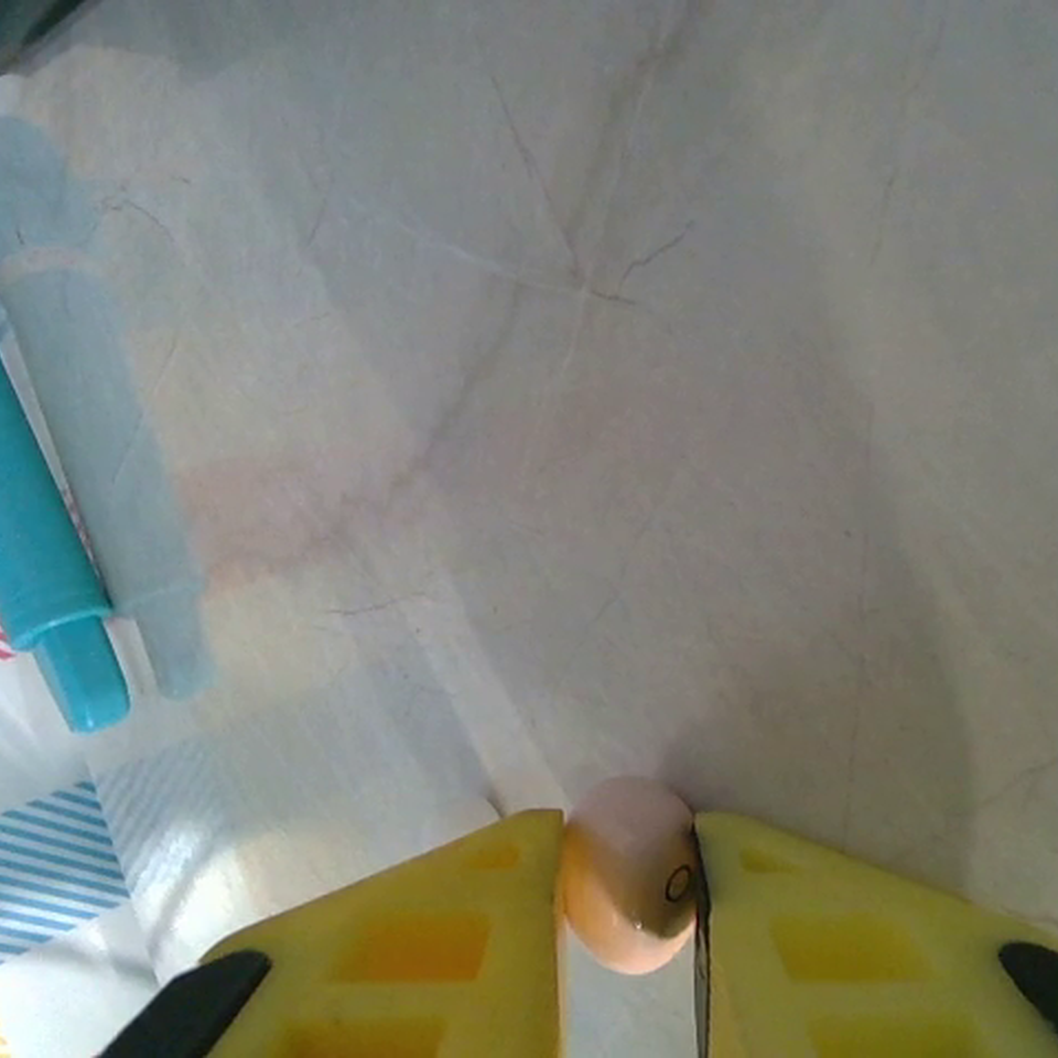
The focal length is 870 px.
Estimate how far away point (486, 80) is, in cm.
8.9
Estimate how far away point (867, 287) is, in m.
0.065
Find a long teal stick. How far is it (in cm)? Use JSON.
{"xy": [1, 474], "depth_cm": 29.1}
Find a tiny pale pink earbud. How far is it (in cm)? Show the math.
Position in the image: (624, 880)
Opposite edges: (624, 973), (632, 777)
Apparent size = sqrt((632 - 624)^2 + (973 - 777)^2) = 196 px
True size: about 2.1 cm
Depth = focal length * true size / apparent size = 870 * 2.1 / 196 = 9.3 cm
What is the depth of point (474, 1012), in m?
0.057
